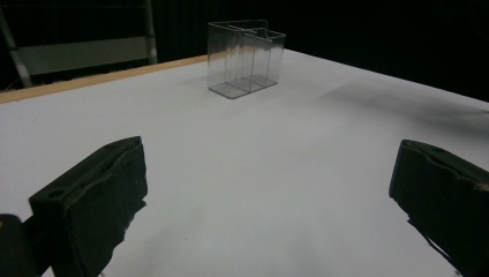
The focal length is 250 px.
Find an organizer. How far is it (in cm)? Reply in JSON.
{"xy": [245, 47], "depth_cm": 37.0}
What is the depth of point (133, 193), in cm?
8.1
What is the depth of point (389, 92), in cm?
47.8
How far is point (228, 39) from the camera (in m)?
0.365
